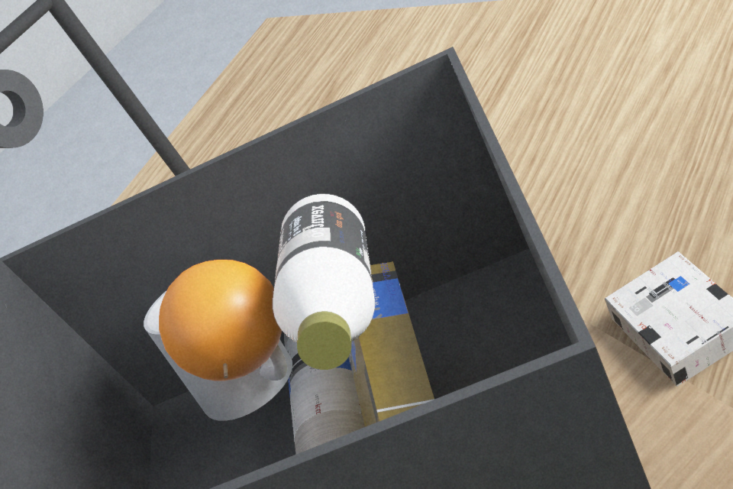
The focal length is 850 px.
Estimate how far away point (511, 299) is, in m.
0.731
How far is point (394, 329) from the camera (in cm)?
59.6
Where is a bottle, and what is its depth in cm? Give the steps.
Position in the image: (323, 280)
Endpoints: (275, 281), (371, 281)
Apparent size = 371 - 275 = 96 px
Physical size ~ 5.7 cm
Depth = focal length * physical size / apparent size = 850 * 5.7 / 96 = 50.5 cm
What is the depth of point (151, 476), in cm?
76.3
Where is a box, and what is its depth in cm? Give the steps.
Position in the image: (676, 317)
Endpoints: (640, 275), (720, 359)
Apparent size = sqrt((720 - 640)**2 + (359 - 275)**2) = 116 px
Physical size ~ 8.5 cm
Depth = focal length * physical size / apparent size = 850 * 8.5 / 116 = 62.3 cm
